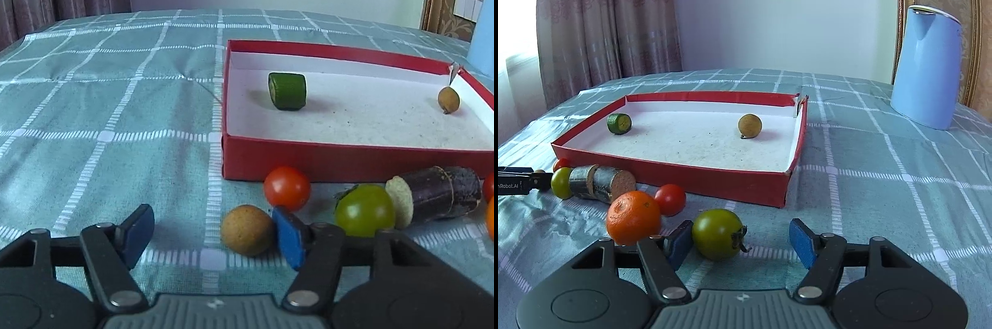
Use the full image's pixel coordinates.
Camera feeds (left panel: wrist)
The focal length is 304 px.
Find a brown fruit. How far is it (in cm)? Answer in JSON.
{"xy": [247, 235], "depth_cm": 14.0}
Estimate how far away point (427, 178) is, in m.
0.146
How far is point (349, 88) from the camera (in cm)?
30.2
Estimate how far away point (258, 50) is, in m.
0.328
